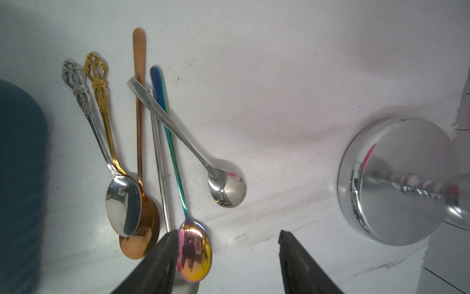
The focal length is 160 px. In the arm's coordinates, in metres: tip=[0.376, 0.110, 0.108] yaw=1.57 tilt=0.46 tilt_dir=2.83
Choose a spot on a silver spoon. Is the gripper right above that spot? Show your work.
Silver spoon: at (227, 187)
Where the gripper would land: (217, 193)
Offset right in the image ≈ 0.011 m
Offset up in the image ≈ 0.007 m
Image right, in the arm's axes = (cos(yaw), sin(yaw)) = (cos(1.57), sin(1.57)) = (0.001, 1.000)
Image up, in the arm's axes = (-sin(yaw), cos(yaw)) = (-1.000, 0.001)
Move = offset right × image right + offset up × image up = 0.011 × (0.001, 1.000) + 0.007 × (-1.000, 0.001) = (-0.007, 0.011) m
Goal = tip + move = (0.376, 0.110) + (-0.007, 0.011) = (0.369, 0.121) m
Length of the move = √((-0.007)² + 0.011²) = 0.013 m
Lined up (within 0.02 m)? 0.013 < 0.02, so yes
